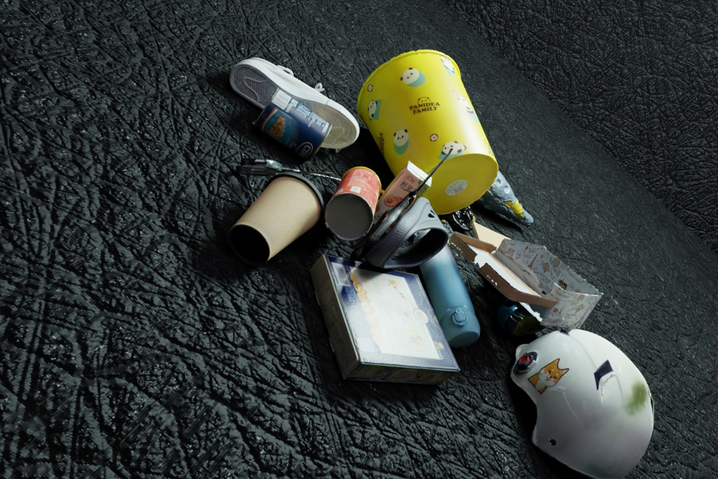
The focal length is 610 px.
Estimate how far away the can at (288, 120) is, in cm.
103.1
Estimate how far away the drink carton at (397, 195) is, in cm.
104.7
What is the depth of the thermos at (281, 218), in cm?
82.1
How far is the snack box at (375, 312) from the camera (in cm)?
85.1
